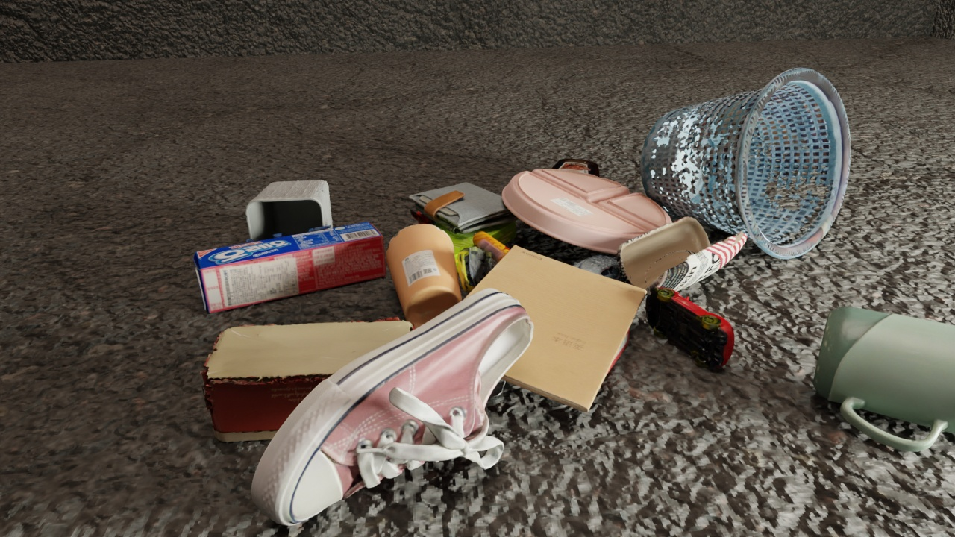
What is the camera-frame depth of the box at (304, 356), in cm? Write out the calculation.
Edges: (216, 341), (410, 330)
Real size across the view ≈ 16.3 cm
Size in the image = sqrt((410 - 216)^2 + (341 - 330)^2) = 194 px
Focal length ≈ 680 px
Distance = focal length * real size / size in the image = 680 * 16.3 / 194 = 57.1 cm
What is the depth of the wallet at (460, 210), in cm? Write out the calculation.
Edges: (409, 196), (512, 217)
Real size across the view ≈ 14.1 cm
Size in the image = sqrt((512 - 409)^2 + (217 - 196)^2) = 105 px
Distance = focal length * real size / size in the image = 680 * 14.1 / 105 = 91.3 cm
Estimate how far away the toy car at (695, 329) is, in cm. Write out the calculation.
Edges: (645, 302), (732, 352)
Real size across the view ≈ 9.6 cm
Size in the image = sqrt((732 - 645)^2 + (352 - 302)^2) = 100 px
Distance = focal length * real size / size in the image = 680 * 9.6 / 100 = 65.3 cm
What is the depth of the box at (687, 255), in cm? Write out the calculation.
Edges: (628, 280), (745, 233)
Real size across the view ≈ 14.3 cm
Size in the image = sqrt((745 - 628)^2 + (280 - 233)^2) = 126 px
Distance = focal length * real size / size in the image = 680 * 14.3 / 126 = 77.2 cm
